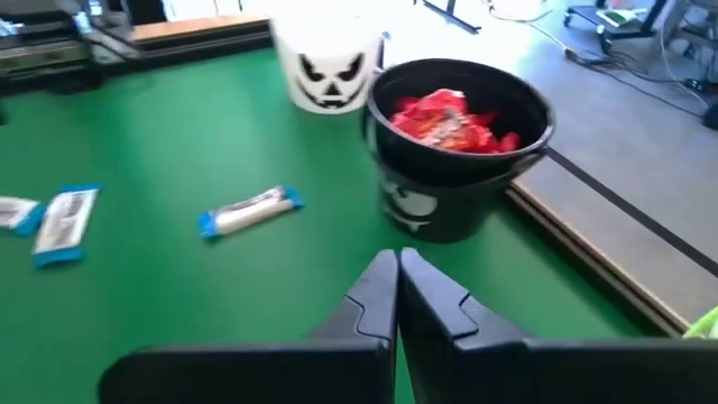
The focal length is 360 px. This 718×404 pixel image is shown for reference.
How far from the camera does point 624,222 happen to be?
1540 mm

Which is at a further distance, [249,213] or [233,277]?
[249,213]

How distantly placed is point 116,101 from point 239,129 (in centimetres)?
18.3

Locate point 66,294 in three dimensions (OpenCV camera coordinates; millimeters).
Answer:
(-233, 72, 281)

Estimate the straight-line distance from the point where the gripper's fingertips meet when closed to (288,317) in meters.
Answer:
0.195

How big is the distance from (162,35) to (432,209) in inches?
21.72

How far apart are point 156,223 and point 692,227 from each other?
2002 mm

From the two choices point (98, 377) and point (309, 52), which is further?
point (309, 52)

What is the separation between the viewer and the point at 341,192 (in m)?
0.374

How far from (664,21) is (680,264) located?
2072 mm

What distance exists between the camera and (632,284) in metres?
0.292

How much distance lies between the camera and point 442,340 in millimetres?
62

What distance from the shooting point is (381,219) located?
13.82 inches

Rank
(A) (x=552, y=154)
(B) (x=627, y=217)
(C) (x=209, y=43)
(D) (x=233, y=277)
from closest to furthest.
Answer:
(D) (x=233, y=277) → (C) (x=209, y=43) → (B) (x=627, y=217) → (A) (x=552, y=154)

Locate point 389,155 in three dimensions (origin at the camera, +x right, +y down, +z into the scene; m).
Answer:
(0.019, -0.036, 0.279)

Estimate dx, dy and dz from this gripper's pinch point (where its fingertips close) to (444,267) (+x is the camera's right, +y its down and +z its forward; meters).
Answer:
(0.059, 0.038, 0.207)

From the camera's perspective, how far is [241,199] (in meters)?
0.361

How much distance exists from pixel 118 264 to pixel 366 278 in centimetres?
30.5

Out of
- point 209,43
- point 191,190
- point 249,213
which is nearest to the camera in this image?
point 249,213

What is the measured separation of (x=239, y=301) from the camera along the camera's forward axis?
0.285 m

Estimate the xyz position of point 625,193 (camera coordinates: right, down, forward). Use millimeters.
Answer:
(1205, -40, 1667)

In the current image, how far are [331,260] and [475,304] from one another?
25.2cm

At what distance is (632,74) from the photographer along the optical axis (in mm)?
2514

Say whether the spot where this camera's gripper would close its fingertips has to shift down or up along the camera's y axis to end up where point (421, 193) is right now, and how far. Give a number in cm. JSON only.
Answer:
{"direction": "up", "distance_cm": 2.5}

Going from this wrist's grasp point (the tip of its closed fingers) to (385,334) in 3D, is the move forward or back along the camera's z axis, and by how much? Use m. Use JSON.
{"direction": "back", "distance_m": 0.050}

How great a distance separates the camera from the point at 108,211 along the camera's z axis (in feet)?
1.121

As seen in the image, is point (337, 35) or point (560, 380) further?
point (337, 35)
